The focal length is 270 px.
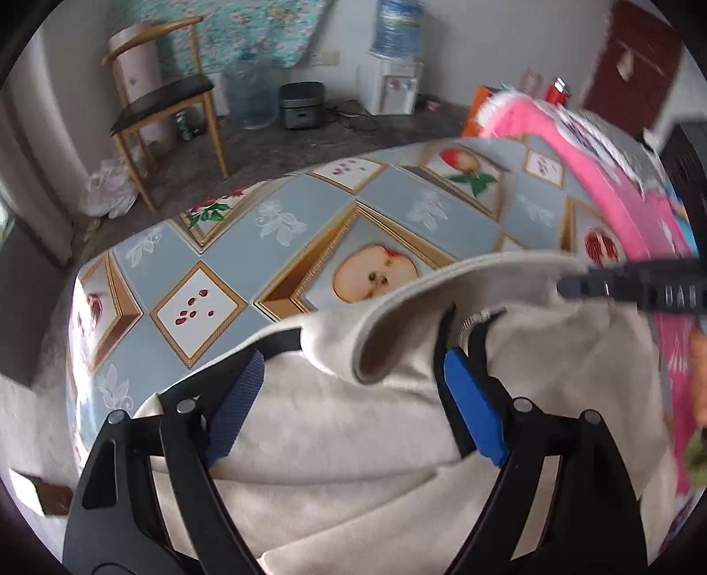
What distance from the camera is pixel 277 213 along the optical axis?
0.24m

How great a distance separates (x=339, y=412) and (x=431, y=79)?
1.92 meters

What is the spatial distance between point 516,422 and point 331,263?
17.6 centimetres

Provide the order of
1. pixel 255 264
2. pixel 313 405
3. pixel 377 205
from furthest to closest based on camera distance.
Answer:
pixel 377 205
pixel 255 264
pixel 313 405

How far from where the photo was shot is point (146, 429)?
5.6cm

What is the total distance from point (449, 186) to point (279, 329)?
23.3cm

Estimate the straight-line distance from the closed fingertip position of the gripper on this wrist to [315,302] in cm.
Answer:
7.5

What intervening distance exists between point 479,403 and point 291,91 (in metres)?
1.44

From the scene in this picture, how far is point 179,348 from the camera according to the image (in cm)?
16.9

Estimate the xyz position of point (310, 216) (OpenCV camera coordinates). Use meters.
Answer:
(-0.040, -0.059, 0.239)

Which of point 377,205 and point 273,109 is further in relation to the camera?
point 273,109

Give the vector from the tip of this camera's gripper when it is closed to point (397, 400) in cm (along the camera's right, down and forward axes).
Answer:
(2.6, 3.8, 2.4)

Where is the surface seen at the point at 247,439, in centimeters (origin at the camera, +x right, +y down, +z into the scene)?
(-6.6, 9.7, 13.7)

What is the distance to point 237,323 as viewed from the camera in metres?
0.18

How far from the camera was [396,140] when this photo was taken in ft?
3.95

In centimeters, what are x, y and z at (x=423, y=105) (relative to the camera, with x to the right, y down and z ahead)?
(45.3, -116.1, 148.0)

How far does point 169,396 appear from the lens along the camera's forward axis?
138 mm

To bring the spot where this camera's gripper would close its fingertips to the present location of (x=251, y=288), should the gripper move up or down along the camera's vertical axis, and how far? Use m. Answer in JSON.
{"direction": "up", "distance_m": 0.029}

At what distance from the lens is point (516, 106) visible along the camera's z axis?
1.311 feet

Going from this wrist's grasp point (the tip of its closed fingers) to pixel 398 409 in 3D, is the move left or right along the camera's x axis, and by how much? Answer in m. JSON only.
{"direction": "right", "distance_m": 0.027}

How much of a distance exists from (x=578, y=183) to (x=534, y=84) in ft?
2.22

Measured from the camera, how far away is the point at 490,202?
0.891 feet

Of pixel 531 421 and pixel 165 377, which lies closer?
pixel 531 421

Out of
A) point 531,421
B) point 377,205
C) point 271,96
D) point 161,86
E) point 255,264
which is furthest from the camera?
point 271,96

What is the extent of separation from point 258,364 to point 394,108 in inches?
64.57

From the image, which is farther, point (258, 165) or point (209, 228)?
point (258, 165)

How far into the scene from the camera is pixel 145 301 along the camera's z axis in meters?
0.18
